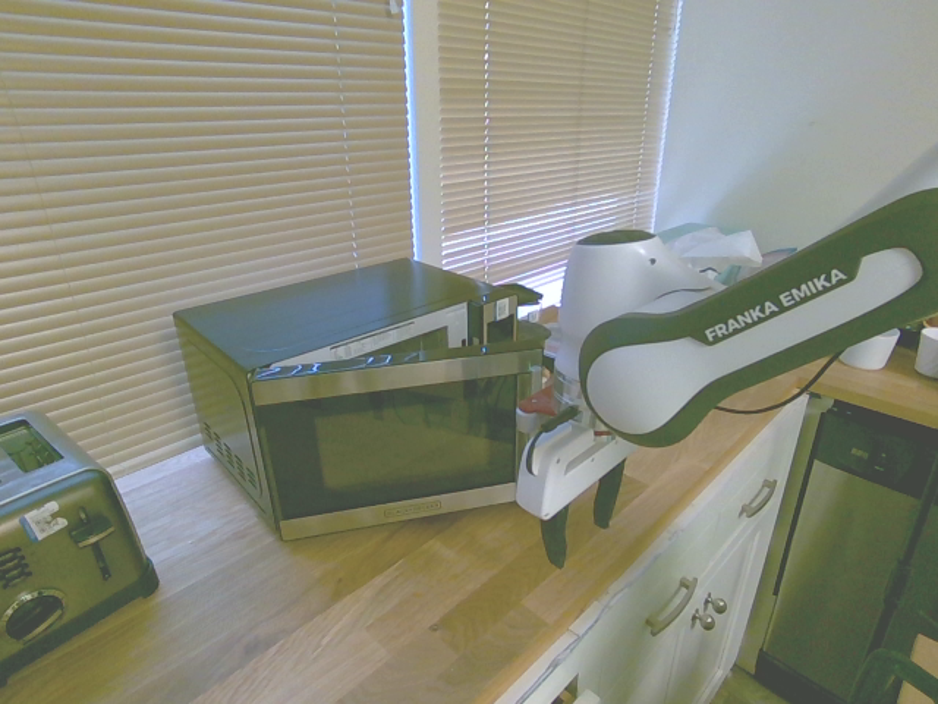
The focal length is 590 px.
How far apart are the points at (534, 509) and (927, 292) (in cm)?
34.4
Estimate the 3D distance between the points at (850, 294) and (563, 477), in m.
0.292
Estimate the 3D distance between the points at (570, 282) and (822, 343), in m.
0.221
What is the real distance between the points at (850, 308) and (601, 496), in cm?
39.4
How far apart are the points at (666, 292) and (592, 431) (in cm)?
15.2
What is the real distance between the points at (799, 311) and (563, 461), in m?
0.253
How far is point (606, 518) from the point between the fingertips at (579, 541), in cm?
4.3
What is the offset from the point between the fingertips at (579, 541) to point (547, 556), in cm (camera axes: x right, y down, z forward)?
-4.0, 0.7, -2.8
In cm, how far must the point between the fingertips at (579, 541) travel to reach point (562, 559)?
5.1
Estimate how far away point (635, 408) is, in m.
0.402
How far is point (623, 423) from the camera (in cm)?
41.5
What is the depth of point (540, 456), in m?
0.527
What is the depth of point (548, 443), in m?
0.530
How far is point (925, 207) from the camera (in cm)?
30.1
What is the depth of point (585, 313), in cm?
50.9
